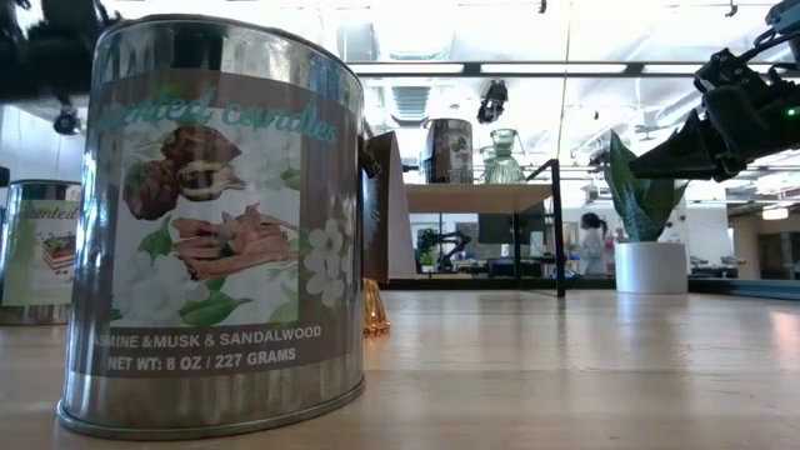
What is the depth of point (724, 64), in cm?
38.8
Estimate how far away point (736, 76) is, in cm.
38.2
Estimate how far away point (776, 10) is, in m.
0.381
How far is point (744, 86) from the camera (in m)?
0.390
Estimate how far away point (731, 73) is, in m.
0.384
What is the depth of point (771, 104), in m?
0.380
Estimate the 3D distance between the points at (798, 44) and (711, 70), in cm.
6.4
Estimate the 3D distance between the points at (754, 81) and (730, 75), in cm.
2.7
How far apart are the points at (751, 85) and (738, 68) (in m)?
0.025
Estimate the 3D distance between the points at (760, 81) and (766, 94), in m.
0.016
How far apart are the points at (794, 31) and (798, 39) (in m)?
0.008
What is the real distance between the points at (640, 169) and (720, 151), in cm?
7.2
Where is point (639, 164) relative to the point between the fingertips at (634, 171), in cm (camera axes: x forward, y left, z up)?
-3.0, 1.2, 0.4
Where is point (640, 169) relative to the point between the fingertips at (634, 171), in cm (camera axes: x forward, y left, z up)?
-3.1, 1.1, -0.1
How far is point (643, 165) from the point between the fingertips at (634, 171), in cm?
3.4
